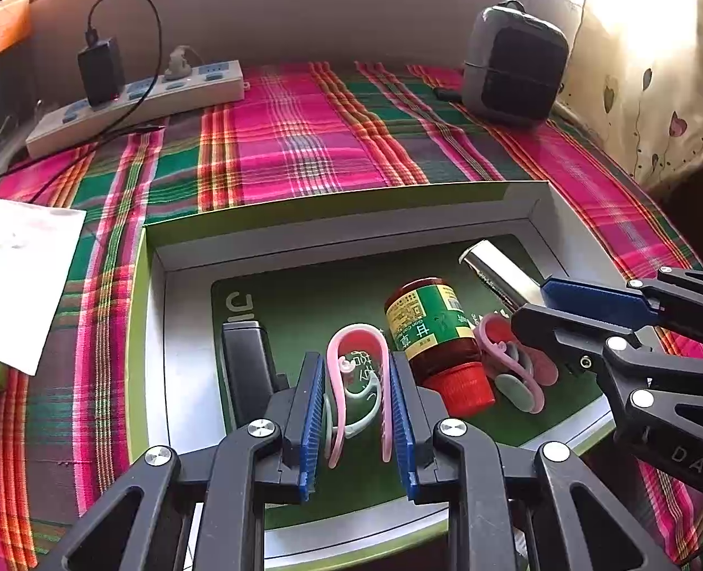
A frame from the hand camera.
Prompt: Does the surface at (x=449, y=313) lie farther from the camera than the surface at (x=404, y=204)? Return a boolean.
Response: false

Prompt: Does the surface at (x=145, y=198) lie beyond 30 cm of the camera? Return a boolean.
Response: false

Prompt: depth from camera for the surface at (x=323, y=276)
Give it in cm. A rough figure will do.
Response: 17

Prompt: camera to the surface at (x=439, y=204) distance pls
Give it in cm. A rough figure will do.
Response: 18

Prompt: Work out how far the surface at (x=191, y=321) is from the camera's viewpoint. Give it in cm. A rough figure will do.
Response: 15

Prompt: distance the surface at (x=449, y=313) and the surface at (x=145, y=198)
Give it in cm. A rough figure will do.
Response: 20

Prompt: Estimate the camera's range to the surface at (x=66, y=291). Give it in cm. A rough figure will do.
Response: 15

